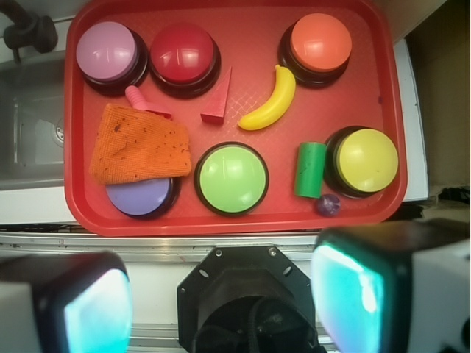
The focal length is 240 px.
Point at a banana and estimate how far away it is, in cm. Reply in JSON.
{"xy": [272, 110], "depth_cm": 27.5}
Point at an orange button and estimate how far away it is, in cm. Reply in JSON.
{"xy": [321, 40], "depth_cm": 26.5}
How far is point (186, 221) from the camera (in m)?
0.290
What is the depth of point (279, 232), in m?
0.290
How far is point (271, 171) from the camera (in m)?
0.296
